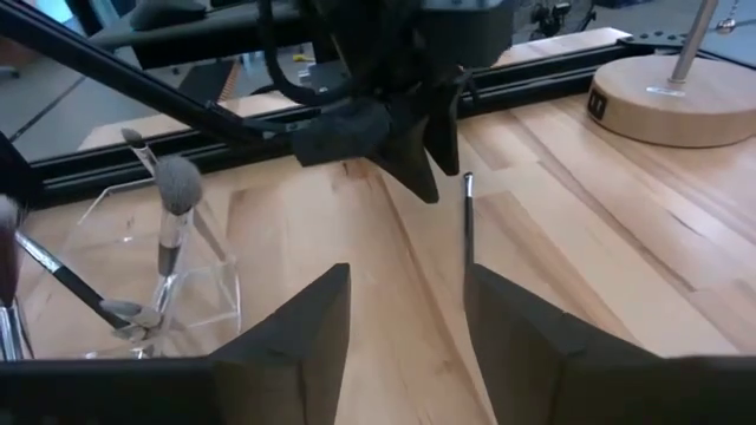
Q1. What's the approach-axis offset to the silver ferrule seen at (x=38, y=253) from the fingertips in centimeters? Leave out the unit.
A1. 6.8

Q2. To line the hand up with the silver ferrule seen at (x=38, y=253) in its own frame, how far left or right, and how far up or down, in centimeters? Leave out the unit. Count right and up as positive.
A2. (-17.2, -2.6)

